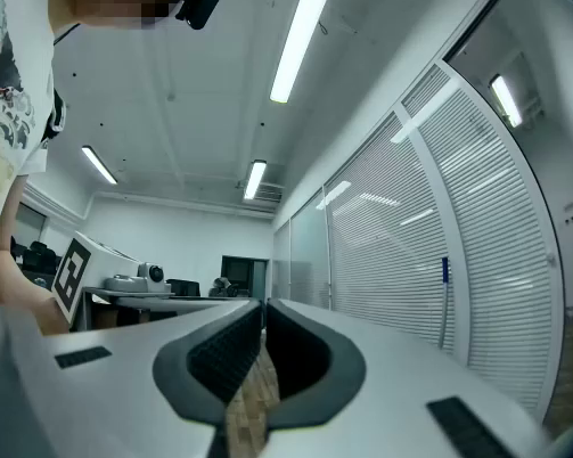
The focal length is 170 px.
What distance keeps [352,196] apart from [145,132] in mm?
3558

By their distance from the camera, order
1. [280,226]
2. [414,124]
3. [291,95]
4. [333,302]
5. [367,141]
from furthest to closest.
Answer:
[280,226] → [291,95] → [333,302] → [367,141] → [414,124]

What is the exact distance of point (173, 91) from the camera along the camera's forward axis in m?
1.739

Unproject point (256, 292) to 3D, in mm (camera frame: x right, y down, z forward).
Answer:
(-733, 1637, 4273)

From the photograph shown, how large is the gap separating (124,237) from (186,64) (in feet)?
12.887

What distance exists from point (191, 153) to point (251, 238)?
8.131 ft

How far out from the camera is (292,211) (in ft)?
10.521

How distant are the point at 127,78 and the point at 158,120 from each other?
849 mm

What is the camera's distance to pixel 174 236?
11.871ft

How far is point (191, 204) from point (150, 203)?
1.129m

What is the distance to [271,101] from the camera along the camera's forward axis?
7.296ft

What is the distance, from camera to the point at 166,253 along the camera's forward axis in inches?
136.00

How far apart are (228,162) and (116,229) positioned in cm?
327.6

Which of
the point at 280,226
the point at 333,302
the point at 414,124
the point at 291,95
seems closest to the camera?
the point at 414,124

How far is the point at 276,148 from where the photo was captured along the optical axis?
320.2 cm

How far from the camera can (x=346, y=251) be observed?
1.644 metres

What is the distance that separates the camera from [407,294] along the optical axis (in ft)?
3.216

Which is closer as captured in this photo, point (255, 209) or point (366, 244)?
point (366, 244)

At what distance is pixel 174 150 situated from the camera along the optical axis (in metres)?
2.837

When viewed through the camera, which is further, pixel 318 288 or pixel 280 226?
pixel 280 226

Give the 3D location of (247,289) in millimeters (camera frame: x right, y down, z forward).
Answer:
(-950, 1555, 4176)

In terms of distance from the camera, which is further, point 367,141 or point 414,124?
point 367,141

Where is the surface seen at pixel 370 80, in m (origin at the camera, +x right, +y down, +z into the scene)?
(0.862, -1.393, 1.258)
